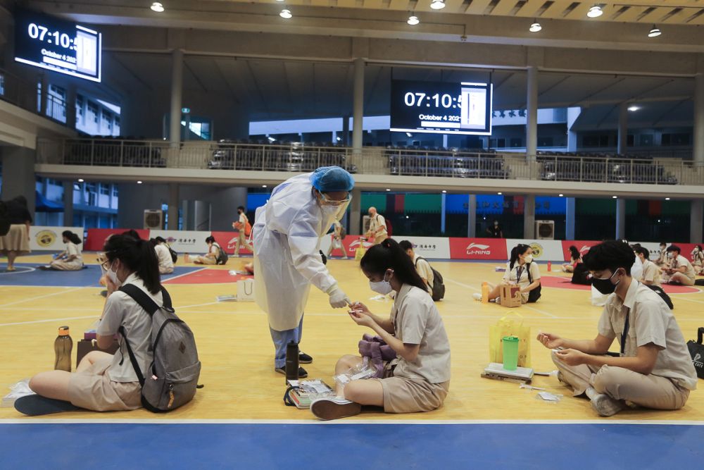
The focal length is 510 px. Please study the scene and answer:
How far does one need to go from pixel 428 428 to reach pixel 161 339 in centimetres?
174

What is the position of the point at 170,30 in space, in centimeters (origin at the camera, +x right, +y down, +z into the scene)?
(-786, -886, 2209)

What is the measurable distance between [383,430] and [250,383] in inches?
54.3

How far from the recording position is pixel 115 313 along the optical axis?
122 inches

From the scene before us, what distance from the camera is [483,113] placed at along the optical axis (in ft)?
77.4

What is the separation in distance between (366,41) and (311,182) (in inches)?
801

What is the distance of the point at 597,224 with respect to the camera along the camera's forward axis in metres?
33.6

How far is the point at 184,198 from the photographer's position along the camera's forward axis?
90.3 ft

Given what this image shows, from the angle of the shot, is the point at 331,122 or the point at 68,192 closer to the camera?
the point at 68,192

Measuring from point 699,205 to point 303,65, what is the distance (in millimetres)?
20323

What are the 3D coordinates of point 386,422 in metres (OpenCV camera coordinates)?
(0.22, 1.18, 3.22)

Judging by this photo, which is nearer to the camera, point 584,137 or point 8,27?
point 8,27

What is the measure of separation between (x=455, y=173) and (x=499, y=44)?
6.18 m

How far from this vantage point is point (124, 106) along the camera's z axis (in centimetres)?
2812

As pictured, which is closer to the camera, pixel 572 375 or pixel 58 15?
pixel 572 375

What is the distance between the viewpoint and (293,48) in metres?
22.5

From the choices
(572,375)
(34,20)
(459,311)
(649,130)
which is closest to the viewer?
(572,375)

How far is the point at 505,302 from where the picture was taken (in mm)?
8609

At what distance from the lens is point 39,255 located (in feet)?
57.7

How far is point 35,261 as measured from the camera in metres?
15.2

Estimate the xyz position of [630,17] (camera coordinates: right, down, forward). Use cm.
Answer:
(977, -761, 1788)

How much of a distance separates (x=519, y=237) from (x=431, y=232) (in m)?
7.45

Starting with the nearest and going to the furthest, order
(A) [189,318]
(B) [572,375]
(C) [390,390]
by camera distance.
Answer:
(C) [390,390] → (B) [572,375] → (A) [189,318]
